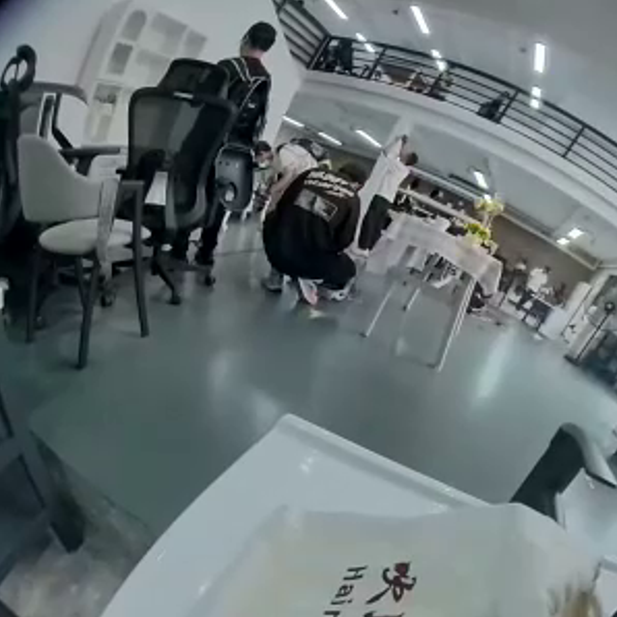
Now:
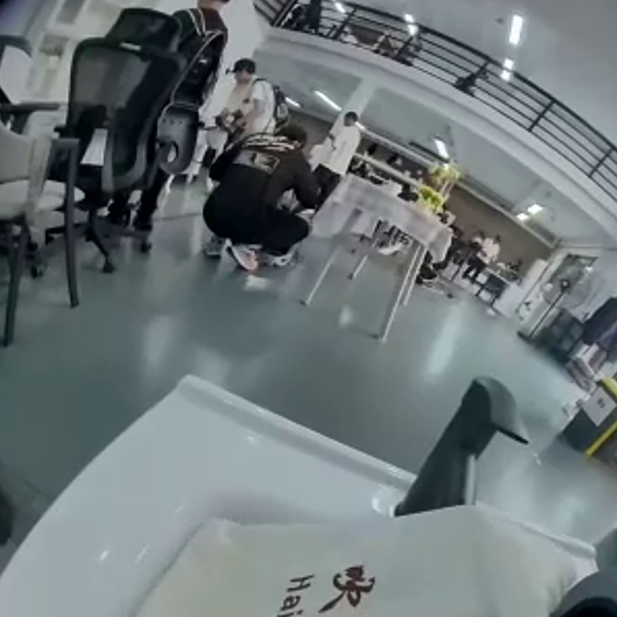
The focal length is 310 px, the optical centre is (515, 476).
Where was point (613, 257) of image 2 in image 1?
out of view
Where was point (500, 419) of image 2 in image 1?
[590, 466]
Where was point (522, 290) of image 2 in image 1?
[567, 314]
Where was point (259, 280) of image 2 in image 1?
[320, 313]
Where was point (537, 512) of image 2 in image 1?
[589, 532]
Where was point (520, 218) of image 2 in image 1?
[561, 243]
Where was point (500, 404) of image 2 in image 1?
[586, 452]
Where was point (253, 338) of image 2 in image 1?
[318, 369]
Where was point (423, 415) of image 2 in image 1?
[479, 441]
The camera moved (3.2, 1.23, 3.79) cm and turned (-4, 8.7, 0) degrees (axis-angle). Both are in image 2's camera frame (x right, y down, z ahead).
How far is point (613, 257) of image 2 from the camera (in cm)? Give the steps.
Same point in image 1: out of view, so can't triangulate
Depth by eye ≈ 492.0 cm
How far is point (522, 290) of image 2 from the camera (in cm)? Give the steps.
Same point in image 1: (567, 314)
Lens distortion: too large to triangulate
Depth by eye ≈ 581.5 cm
